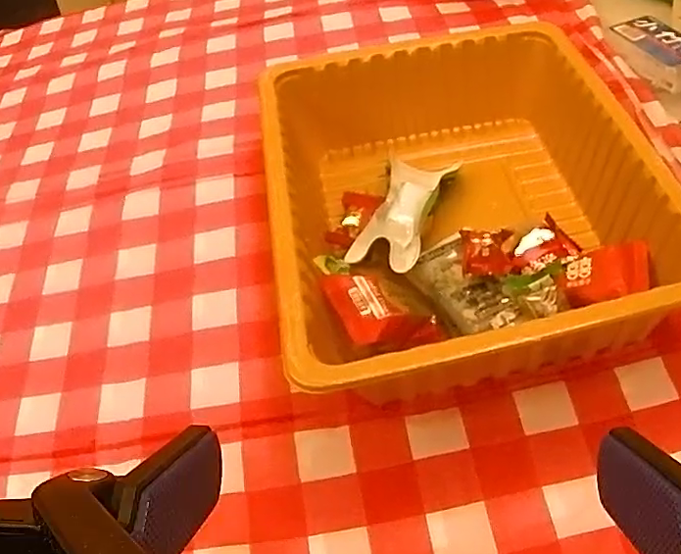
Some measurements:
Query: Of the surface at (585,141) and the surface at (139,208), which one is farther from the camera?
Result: surface at (139,208)
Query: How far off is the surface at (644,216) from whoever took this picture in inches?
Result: 14.8
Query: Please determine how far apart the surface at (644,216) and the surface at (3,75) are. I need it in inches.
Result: 26.0
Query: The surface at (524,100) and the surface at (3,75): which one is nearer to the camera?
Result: surface at (524,100)
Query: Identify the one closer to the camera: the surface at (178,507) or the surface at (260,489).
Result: surface at (178,507)
